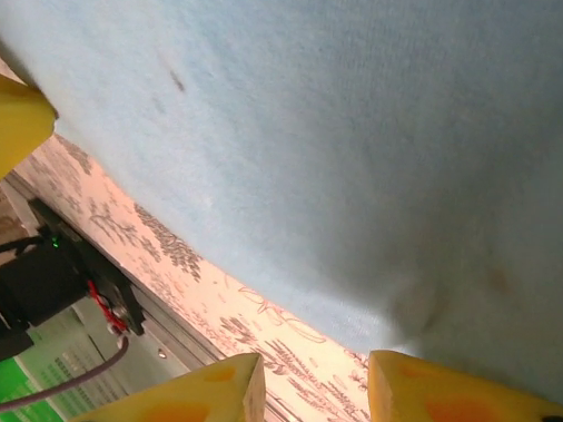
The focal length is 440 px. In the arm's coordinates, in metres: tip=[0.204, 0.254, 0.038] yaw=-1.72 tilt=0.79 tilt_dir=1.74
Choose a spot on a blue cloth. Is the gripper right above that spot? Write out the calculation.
Blue cloth: pixel (403, 133)
Spot straight below the gripper: (387, 301)
Error right in the picture ≈ -0.002 m
Error up in the picture ≈ 0.046 m
Picture right, in the arm's axes = (cos(yaw), sin(yaw)) = (cos(-1.72), sin(-1.72)) = (-0.149, -0.989)
Picture up, in the arm's axes = (-sin(yaw), cos(yaw)) = (0.989, -0.149)
Move = error right * picture right + error up * picture up = -0.002 * (-0.149, -0.989) + 0.046 * (0.989, -0.149) = (0.046, -0.005) m
Goal = tip + move = (0.204, 0.254) + (0.046, -0.005) = (0.250, 0.249) m
Length of the move = sqrt(0.046^2 + (-0.005)^2) = 0.046 m
Lined up (within 0.02 m)? 0.046 >= 0.02, so no
